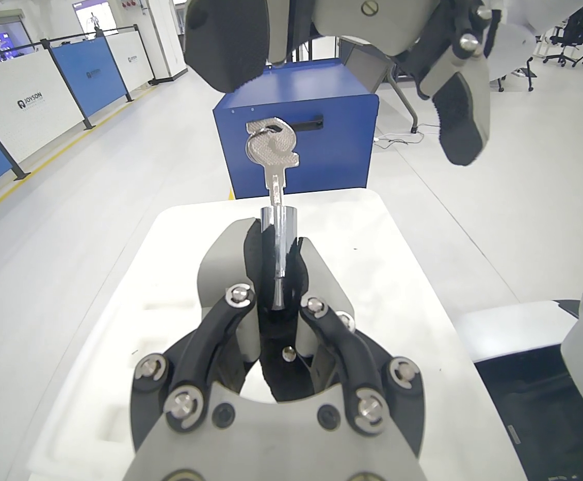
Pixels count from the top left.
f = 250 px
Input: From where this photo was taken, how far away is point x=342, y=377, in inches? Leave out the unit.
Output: 2.7
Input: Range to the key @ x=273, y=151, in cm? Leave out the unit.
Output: 13.6
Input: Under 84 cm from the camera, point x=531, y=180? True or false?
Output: False
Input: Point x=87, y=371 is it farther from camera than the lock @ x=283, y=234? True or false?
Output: True
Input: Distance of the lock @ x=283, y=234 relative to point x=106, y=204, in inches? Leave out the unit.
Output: 89.0
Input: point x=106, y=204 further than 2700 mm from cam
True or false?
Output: False
